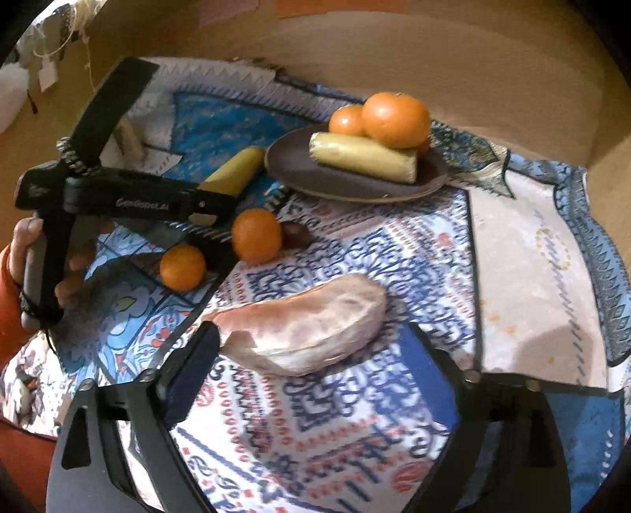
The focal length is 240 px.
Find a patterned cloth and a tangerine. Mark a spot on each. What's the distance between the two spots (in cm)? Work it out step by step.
Patterned cloth: at (500, 264), depth ≈ 15.0 cm
Tangerine: at (257, 232), depth ≈ 15.2 cm
Gap in the image plane ≈ 18.7 cm
Depth gap = 15.2 − 15.0 = 0.2 cm
Total distance = √(gap in the image plane² + depth gap²) = √(18.7² + 0.2²) = 18.7 cm
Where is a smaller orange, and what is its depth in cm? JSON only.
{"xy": [182, 264], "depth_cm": 14.5}
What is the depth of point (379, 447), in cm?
8.2
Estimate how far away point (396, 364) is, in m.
0.114
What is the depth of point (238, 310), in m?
0.123
